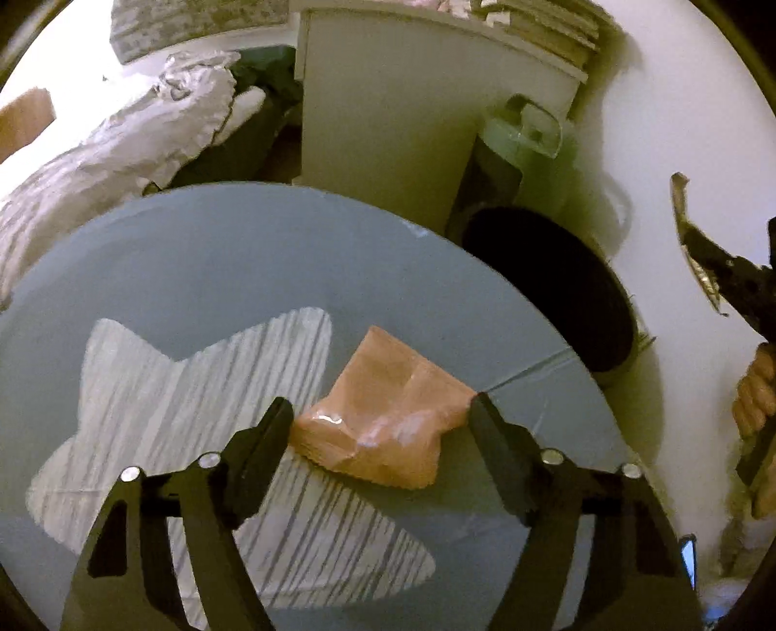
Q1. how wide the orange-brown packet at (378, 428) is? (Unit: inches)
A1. Close to 2.0 inches.

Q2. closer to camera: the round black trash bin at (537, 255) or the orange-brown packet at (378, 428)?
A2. Looks like the orange-brown packet.

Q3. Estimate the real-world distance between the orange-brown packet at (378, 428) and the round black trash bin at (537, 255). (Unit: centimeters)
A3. About 41.6 centimeters, straight-line.

